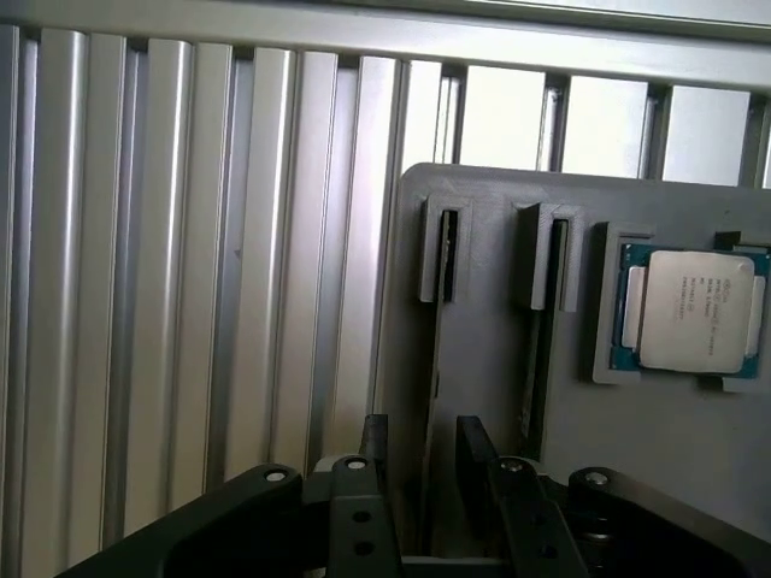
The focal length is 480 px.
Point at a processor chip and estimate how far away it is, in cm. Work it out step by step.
Position in the image: (693, 311)
Endpoints: (690, 373), (704, 252)
Apparent size = √((704 − 690)² + (373 − 252)²) = 122 px
True size ≈ 4.2 cm
Distance = focal length × true size ÷ apparent size = 480 × 4.2 ÷ 122 = 16.5 cm
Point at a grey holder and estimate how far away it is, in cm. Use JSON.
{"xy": [482, 205], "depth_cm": 17.4}
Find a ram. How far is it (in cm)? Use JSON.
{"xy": [446, 258], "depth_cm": 15.6}
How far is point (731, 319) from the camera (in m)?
0.164
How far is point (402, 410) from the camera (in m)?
0.181
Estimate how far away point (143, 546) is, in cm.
7.7
